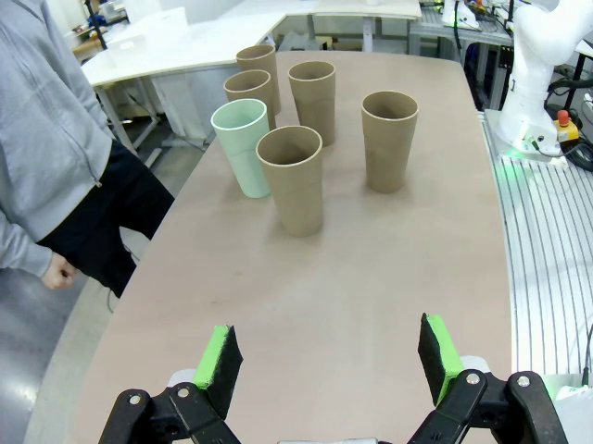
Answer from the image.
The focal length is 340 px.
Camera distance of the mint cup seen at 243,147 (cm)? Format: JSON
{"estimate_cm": 50.0}
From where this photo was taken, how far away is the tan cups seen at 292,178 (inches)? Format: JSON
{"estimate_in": 16.7}
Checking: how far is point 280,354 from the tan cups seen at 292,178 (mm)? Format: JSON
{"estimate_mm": 229}
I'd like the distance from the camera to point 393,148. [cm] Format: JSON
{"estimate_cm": 48.4}
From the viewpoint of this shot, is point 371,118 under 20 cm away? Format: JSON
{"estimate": false}
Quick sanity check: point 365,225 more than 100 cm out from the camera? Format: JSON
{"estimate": false}
